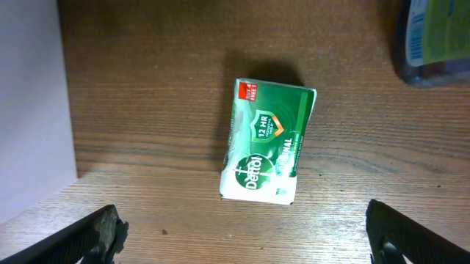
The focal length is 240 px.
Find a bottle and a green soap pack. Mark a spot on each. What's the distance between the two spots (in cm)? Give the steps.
Bottle: at (431, 56), depth: about 13.6 cm
Green soap pack: at (273, 105), depth: about 15.9 cm
Offset across the image: about 9.1 cm
Depth offset = 15.9 - 13.6 = 2.3 cm
Straight-line distance = sqrt(offset across the image^2 + depth offset^2) = sqrt(9.1^2 + 2.3^2) = 9.4 cm
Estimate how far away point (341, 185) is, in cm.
19.7
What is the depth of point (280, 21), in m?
0.18
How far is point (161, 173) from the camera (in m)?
0.21
